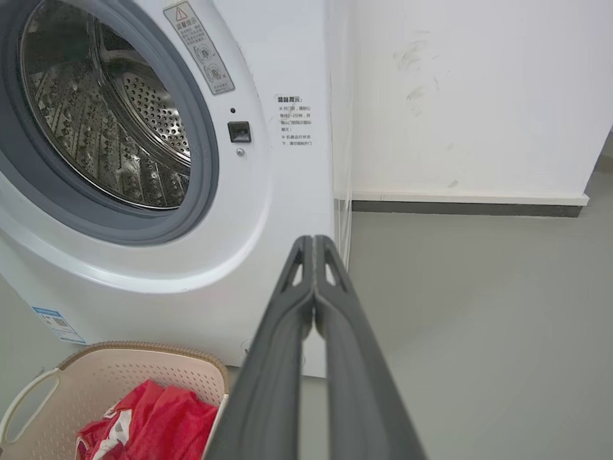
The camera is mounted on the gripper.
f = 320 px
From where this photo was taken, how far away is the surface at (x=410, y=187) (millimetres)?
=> 966
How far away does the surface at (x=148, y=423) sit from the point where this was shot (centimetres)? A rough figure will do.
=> 45
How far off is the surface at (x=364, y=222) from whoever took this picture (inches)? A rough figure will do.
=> 40
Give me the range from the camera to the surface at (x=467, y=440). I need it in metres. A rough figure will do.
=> 0.49
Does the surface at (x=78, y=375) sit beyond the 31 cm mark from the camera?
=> Yes.
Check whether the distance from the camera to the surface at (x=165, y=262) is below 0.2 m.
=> No.
